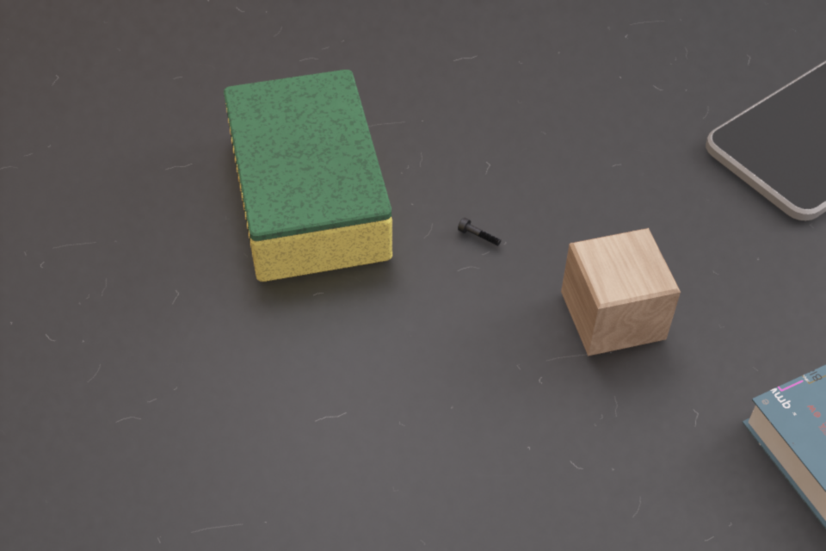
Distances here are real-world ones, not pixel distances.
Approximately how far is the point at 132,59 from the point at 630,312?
336 millimetres

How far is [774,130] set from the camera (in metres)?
0.642

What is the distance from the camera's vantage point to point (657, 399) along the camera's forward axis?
543 mm

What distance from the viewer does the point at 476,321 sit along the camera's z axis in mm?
570

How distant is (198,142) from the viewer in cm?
64.5

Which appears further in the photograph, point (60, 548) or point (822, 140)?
point (822, 140)

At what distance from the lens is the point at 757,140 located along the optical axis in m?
0.637

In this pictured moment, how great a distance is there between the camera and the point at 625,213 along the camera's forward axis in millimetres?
614

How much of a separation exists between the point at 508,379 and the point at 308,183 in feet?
0.447

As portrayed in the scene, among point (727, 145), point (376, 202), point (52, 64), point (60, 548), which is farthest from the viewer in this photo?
point (52, 64)

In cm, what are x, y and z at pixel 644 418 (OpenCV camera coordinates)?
(10.6, 6.5, 53.6)

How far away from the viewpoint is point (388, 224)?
0.570 metres

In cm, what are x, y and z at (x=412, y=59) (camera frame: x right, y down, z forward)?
(0.0, -12.7, 68.9)

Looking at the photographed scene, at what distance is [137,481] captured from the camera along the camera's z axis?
51.4 cm

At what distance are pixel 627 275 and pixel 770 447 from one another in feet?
0.325

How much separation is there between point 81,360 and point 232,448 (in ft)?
0.295

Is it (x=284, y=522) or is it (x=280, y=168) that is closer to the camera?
(x=284, y=522)
